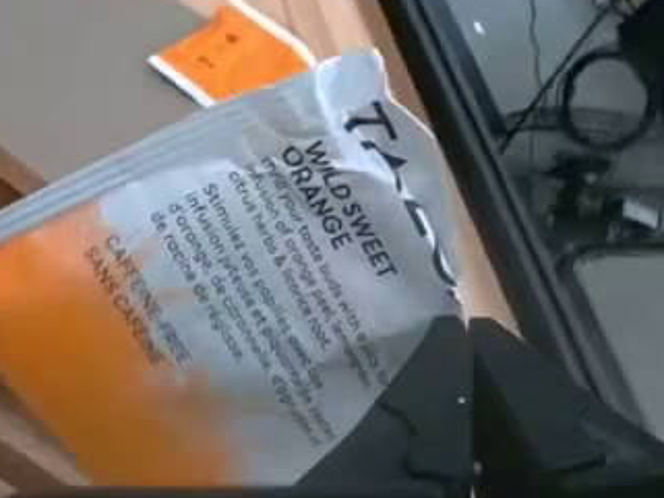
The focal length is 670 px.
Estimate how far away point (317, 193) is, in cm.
10.2
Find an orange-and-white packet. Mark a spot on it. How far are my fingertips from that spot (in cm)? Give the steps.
Where the fingertips would meet: at (468, 348), depth ~ 10.9 cm
Orange-and-white packet: at (197, 298), depth ~ 10.0 cm
Forward = object depth - fingertip depth = 10.0 - 10.9 = -0.9 cm
Right of the fingertips ~ -4.1 cm
Down from the fingertips ~ -0.9 cm
Straight-line distance = sqrt(forward**2 + right**2 + down**2) = sqrt((-0.9)**2 + (-4.1)**2 + (-0.9)**2) = 4.3 cm
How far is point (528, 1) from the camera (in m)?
2.150
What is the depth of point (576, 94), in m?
1.964
